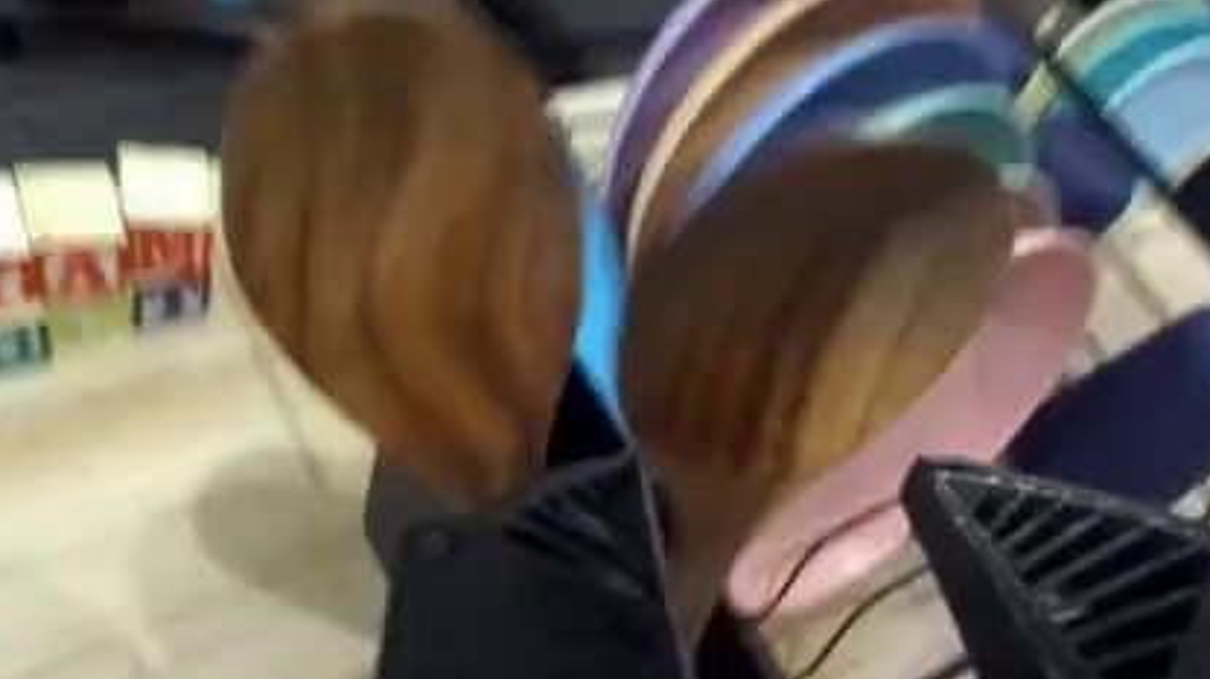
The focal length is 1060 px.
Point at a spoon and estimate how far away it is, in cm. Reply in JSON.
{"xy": [403, 222], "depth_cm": 21.2}
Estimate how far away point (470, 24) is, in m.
0.199
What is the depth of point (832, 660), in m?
0.432
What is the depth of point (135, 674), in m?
0.340
